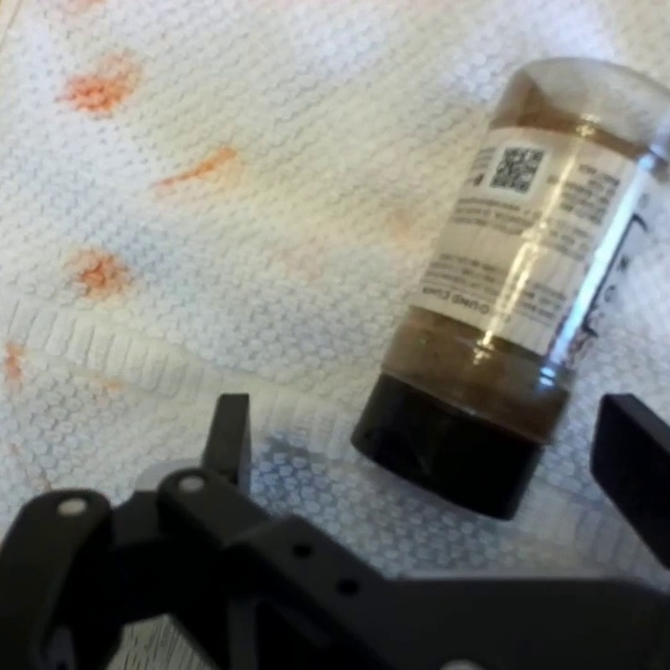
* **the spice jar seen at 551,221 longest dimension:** 104 millimetres
